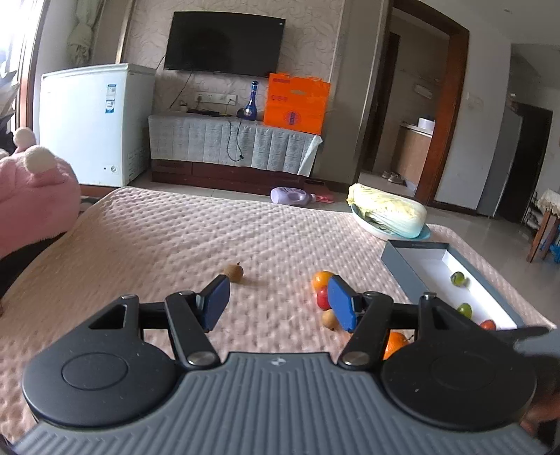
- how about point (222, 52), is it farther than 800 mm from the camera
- Yes.
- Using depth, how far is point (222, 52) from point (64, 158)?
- 145.3 cm.
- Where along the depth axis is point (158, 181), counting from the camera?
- 179.8 cm.
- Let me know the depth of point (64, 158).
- 138.3 cm.
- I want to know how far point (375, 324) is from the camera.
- 7.7 cm.
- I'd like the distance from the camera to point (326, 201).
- 201.2 cm.
